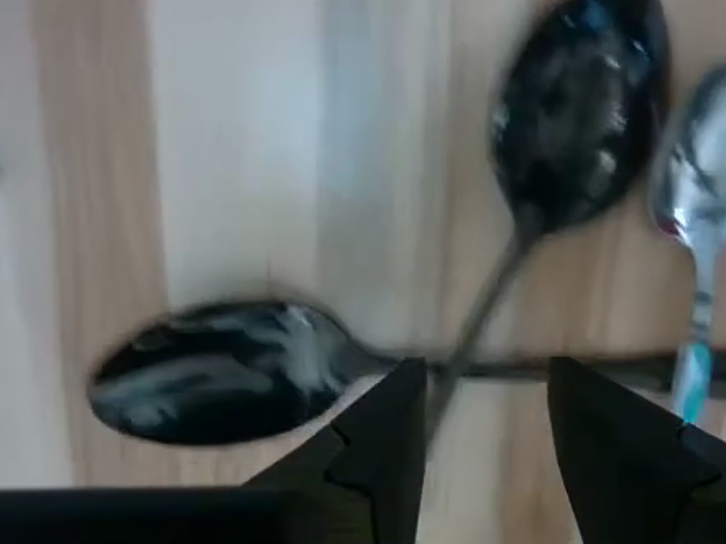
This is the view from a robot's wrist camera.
Going 0.6 in along the direction the fingers point: short of the dark spoon at (x=242, y=367) still? Write 1 for yes and 0 for no.
1
Left or right: where is the dark spoon at (x=242, y=367) relative to the jaws? Tell me briefly.
With the gripper as reference, the dark spoon at (x=242, y=367) sits to the left.
